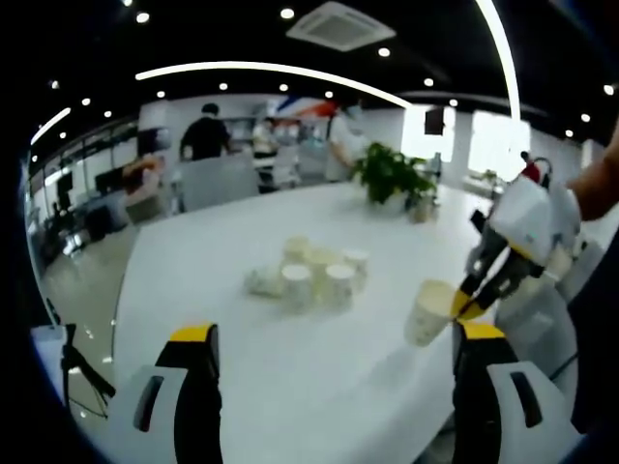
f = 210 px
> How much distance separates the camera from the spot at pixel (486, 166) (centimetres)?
Around 353.4 centimetres.
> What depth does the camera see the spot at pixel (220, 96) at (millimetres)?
Around 3413 millimetres.
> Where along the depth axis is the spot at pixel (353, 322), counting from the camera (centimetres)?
Around 36.5 centimetres.
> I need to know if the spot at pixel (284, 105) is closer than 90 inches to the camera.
No.
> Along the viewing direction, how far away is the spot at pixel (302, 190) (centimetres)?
Around 124.8 centimetres.
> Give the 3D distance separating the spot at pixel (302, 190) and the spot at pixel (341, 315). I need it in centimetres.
Around 99.2 centimetres.
